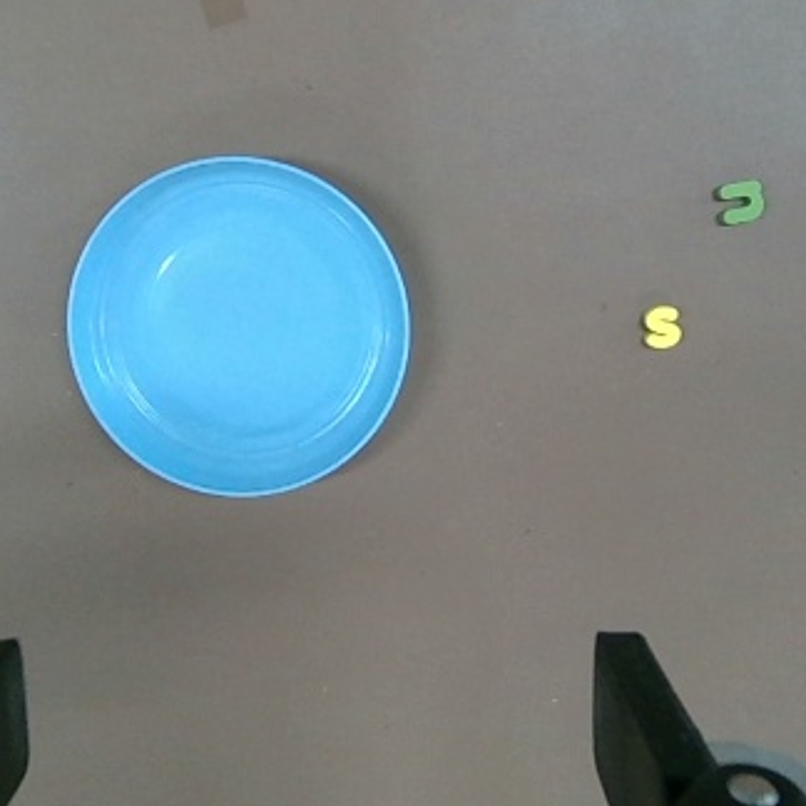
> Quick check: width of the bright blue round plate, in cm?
19.7 centimetres
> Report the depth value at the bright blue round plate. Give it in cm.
57.2 centimetres
